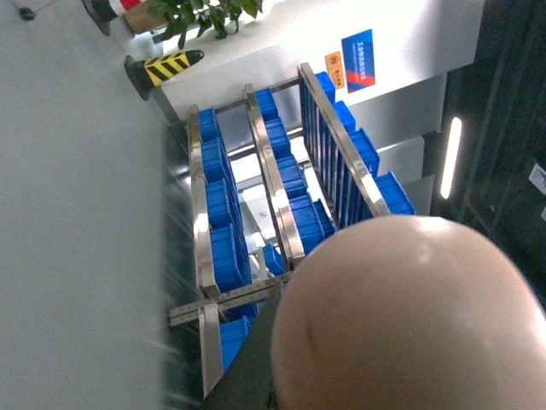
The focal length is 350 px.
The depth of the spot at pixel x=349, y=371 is 0.070 m.
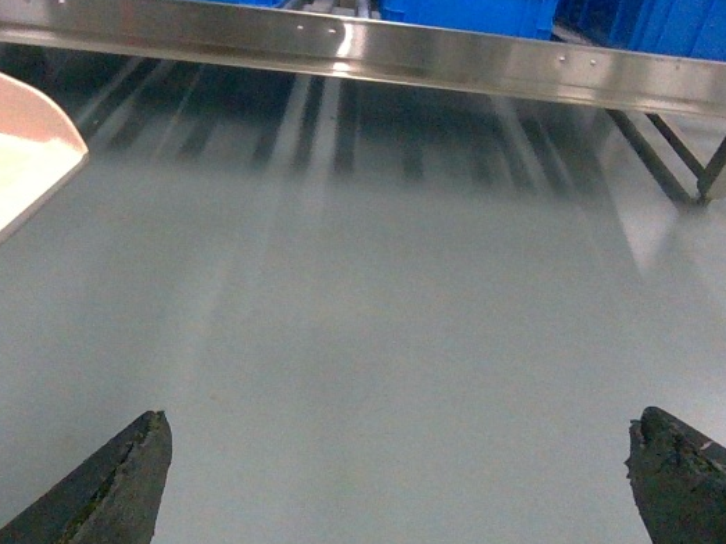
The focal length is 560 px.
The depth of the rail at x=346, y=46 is 1.011 m.
